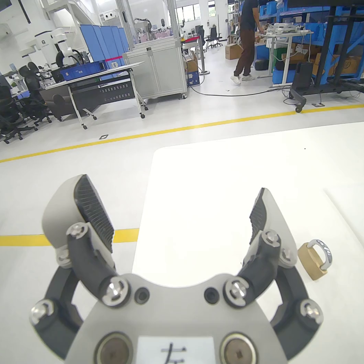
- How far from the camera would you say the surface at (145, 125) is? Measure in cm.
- 237.1 cm
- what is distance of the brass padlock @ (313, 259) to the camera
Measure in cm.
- 21.8 cm
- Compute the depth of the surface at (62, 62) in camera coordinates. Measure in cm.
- 285.5 cm
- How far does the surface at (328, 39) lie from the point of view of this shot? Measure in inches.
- 62.3 in
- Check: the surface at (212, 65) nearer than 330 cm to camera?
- no
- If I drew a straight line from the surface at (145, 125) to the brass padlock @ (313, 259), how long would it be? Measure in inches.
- 96.3 in
